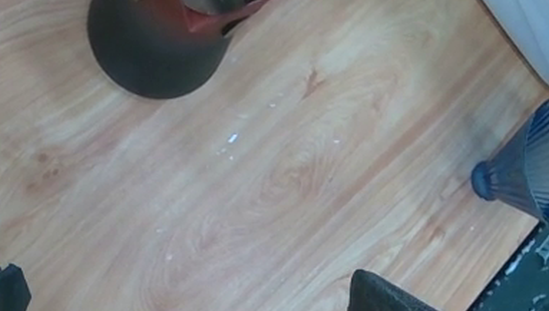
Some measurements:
depth at the point at <422, 218> - 47.2 cm
depth at the point at <152, 176> - 38.8 cm
depth at the point at <346, 252> - 44.0 cm
depth at the point at <532, 274> - 50.5 cm
depth at the point at <191, 241> - 39.1 cm
